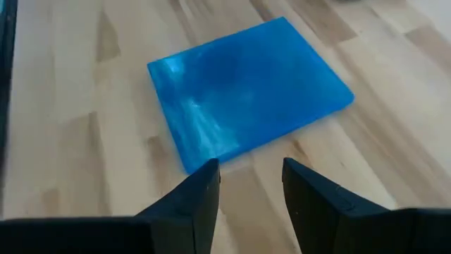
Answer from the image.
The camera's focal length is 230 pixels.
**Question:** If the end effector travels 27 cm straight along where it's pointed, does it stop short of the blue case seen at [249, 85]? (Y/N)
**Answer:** N.

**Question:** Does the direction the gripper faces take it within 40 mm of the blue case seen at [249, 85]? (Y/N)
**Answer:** Y.

